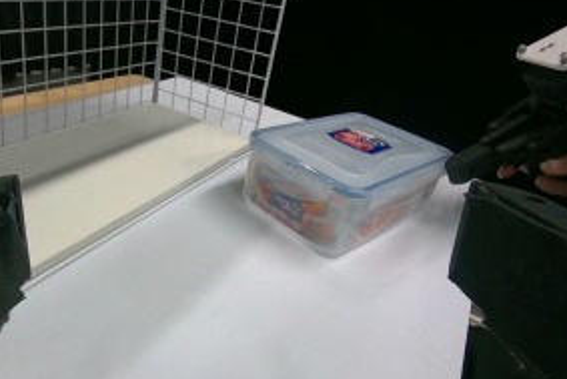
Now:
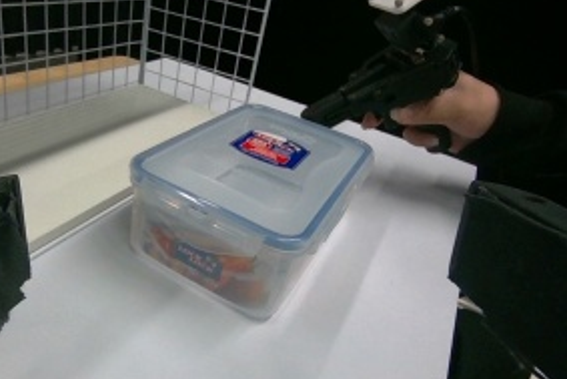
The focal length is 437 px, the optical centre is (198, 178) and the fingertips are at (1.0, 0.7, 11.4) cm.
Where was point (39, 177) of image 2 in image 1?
[59, 193]
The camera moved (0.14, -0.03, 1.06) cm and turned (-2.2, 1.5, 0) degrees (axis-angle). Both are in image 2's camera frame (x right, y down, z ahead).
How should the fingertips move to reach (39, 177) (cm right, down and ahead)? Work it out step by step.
In image 1: (59, 193)
Lens distortion: small
Without the rotation = (59, 193) rotated by (2.2, -1.5, 0) degrees = (46, 176)
Parallax in x = 46 - 39 = 7 px, too small to triangulate
Estimated depth ≈ 34.2 cm
Right of the camera ≈ -12.6 cm
Down from the camera ≈ -0.1 cm
Offset = (right, down, depth) - fingertips = (-12.6, -0.1, 34.2) - (1.0, 0.7, 11.4) = (-13.6, -0.8, 22.8) cm
Would closing now pinch that exact spot? no
